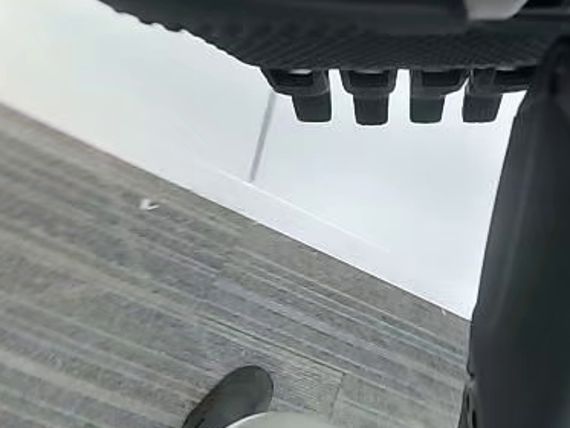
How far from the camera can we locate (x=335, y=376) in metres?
0.609

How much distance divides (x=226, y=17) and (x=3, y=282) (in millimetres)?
631

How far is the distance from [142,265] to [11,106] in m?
0.279

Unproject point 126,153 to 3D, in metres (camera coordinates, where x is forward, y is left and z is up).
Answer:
(0.665, 0.205, 0.081)

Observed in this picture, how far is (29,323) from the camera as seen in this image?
1.932 feet

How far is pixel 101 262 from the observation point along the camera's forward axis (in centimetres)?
62.5

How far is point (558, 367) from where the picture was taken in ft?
0.142

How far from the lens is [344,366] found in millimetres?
616

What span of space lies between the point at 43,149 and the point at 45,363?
0.272 metres

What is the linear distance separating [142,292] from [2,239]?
168 millimetres

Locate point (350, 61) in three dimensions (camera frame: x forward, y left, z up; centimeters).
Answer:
(7.2, -1.1, 2.5)

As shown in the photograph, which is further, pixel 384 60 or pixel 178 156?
pixel 178 156

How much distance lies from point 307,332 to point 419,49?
23.49 inches

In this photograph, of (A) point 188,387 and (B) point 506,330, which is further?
(A) point 188,387

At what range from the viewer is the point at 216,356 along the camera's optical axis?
23.72 inches

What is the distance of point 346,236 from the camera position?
1.998ft

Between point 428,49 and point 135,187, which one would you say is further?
point 135,187

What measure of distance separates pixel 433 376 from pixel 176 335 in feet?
1.148

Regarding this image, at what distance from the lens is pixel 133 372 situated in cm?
58.5

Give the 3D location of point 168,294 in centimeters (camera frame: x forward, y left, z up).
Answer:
(62.3, 14.1, -10.2)

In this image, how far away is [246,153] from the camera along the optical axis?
0.542 metres
